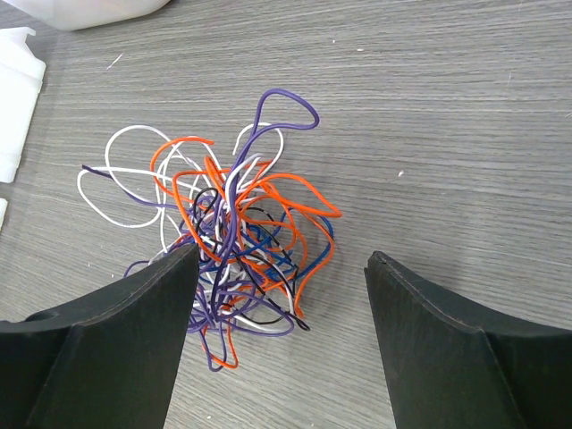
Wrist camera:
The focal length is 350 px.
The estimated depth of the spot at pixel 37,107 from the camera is 40.0cm.
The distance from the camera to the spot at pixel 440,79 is 20.5cm.
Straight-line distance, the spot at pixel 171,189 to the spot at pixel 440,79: 21.1cm.
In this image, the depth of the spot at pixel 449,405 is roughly 7.5cm.
